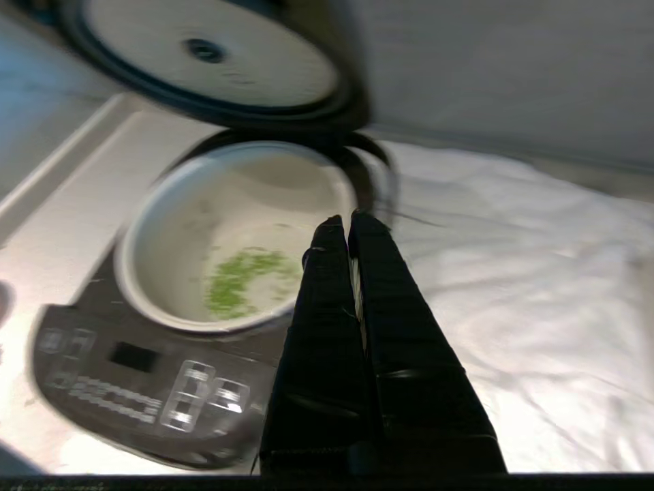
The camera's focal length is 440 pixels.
Operator: What is the distance between the camera and the spot at [201, 405], in cm? No need to be exact. Digits only.
Robot: 29
Operator: The spot at [515, 159] vs the spot at [538, 356], which is nearer the lens?
Robot: spot at [538, 356]
Operator: Compute the norm of the vector from the spot at [590, 376] to the spot at [201, 405]. Measure in cm. No need to be exact. Digits only.
Robot: 37
Operator: Checking: how far is the spot at [475, 31] from the spot at [515, 159], in cm? No need to be exact. Digits only.
Robot: 18
Operator: At what distance from the camera does the spot at [475, 31] appear, in cm? No need to be exact. Digits only.
Robot: 50
